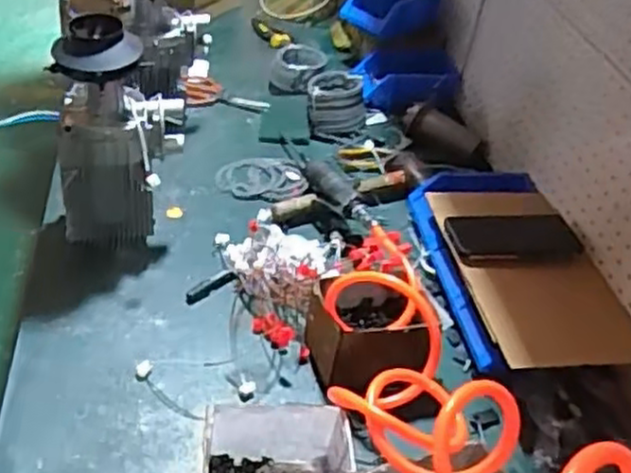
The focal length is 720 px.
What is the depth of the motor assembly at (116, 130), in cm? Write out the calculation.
Edges: (110, 13), (127, 243)
Actual size ≈ 30.6 cm
Apparent size = √((127 − 110)² + (243 − 13)²) = 231 px
Distance = focal length × actual size ÷ apparent size = 720 × 30.6 ÷ 231 = 95.4 cm
